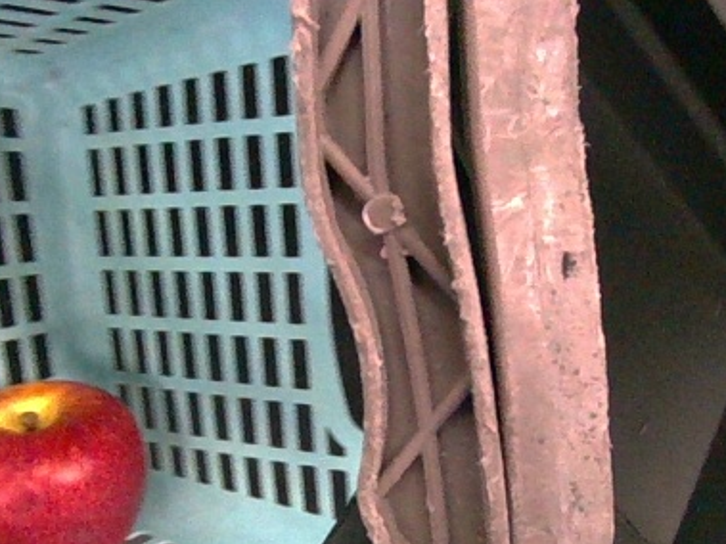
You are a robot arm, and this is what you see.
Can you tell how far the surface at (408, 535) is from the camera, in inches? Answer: Depth: 2.8 in.
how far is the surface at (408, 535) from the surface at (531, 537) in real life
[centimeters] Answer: Looks like 1.2 cm.
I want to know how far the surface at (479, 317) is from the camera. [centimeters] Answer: It's roughly 7.0 cm from the lens.
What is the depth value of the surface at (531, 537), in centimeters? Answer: 6.8 cm, roughly.
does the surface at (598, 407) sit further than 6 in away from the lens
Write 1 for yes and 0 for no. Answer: 0
